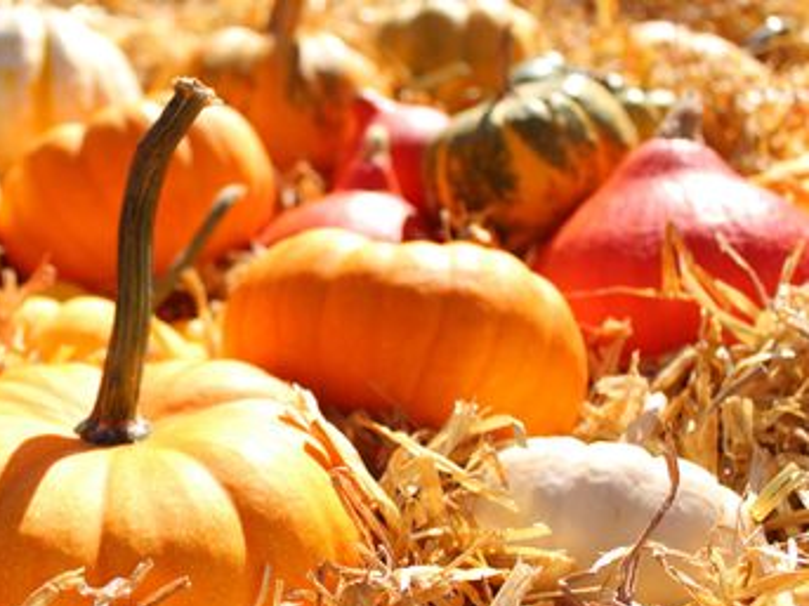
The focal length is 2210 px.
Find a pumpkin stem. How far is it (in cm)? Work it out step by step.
Location: (135, 272)
Edges: (107, 442), (182, 78)
Span in the image = sqrt((182 - 107)^2 + (442 - 78)^2) = 372 px
True span: about 9.5 cm
Distance from the camera = focal length * true span / span in the image = 2210 * 9.5 / 372 = 56.4 cm
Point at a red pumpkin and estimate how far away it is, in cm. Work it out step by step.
Location: (357, 201)
Edges: (260, 234), (399, 189)
Span in the image = sqrt((399 - 260)^2 + (234 - 189)^2) = 146 px
True span: about 5.3 cm
Distance from the camera = focal length * true span / span in the image = 2210 * 5.3 / 146 = 80.2 cm
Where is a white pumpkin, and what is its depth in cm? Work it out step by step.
Location: (616, 512)
Edges: (503, 479), (741, 543)
Span in the image = sqrt((741 - 503)^2 + (543 - 479)^2) = 246 px
True span: about 6.4 cm
Distance from the camera = focal length * true span / span in the image = 2210 * 6.4 / 246 = 57.5 cm
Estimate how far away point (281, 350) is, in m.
0.671
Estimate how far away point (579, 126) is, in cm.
78.5
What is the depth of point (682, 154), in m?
0.740
